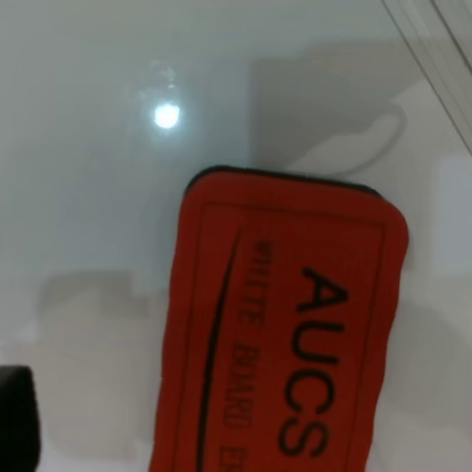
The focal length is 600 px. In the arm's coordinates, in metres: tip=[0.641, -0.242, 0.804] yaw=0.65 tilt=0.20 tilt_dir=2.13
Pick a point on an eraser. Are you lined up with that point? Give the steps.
Eraser: at (275, 334)
Spot straight below the gripper: (250, 322)
Offset right in the picture ≈ 0.007 m
Offset up in the picture ≈ -0.004 m
Picture right, in the arm's axes = (cos(yaw), sin(yaw)) = (cos(0.65), sin(0.65)) = (0.796, 0.605)
Picture up, in the arm's axes = (-sin(yaw), cos(yaw)) = (-0.605, 0.796)
Move = offset right × picture right + offset up × picture up = 0.007 × (0.796, 0.605) + (-0.004) × (-0.605, 0.796) = (0.008, 0.001) m
New position = tip + move = (0.641, -0.242) + (0.008, 0.001) = (0.649, -0.241) m
Length of the move = √(0.008² + 0.001²) = 0.008 m
Lined up (within 0.02 m)? 0.008 < 0.02, so yes
